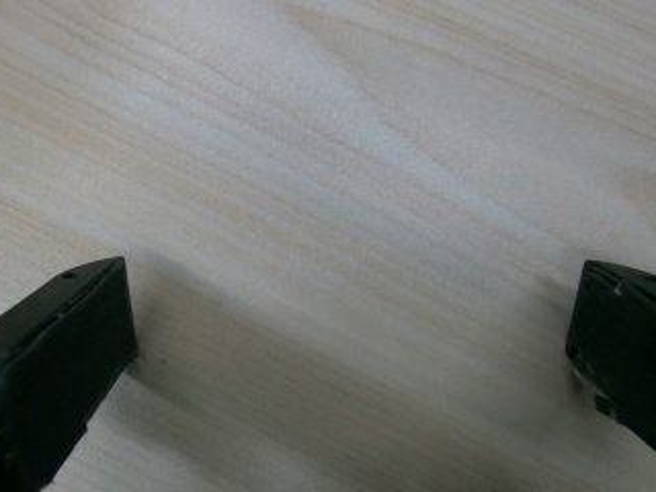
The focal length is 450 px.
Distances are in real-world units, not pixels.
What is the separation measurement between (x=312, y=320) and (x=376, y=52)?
0.064m

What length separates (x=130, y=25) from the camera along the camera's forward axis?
0.105 meters

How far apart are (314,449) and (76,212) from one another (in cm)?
7.5

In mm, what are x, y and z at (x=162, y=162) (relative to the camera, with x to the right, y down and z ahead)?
(-38, -19, 100)

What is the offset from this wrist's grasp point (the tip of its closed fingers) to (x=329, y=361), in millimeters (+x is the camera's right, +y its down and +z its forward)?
(-4, 19, -16)

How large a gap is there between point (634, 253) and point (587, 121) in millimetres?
31

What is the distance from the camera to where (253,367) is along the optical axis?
98 millimetres

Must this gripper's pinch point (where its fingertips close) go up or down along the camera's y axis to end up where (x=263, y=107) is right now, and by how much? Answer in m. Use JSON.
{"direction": "up", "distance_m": 0.038}

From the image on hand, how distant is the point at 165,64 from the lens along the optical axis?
104 millimetres

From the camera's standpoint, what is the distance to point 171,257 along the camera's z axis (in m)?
0.098

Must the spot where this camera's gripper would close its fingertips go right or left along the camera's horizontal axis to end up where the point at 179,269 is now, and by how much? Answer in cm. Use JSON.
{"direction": "left", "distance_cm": 3.7}

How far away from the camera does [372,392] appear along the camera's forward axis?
0.316 ft

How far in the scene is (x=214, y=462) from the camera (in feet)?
0.315

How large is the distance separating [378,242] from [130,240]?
0.056m

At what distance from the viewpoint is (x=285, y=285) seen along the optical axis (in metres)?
0.098

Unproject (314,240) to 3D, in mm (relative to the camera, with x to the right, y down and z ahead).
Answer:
(-3, -1, 99)

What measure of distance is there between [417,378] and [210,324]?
0.153 ft

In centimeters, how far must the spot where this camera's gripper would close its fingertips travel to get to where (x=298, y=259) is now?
1.8

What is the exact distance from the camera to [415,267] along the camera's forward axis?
0.325ft

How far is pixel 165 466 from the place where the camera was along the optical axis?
96 mm

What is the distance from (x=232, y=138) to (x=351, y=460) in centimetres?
7.6

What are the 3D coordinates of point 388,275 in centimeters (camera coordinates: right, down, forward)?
(1.3, 0.7, 9.9)
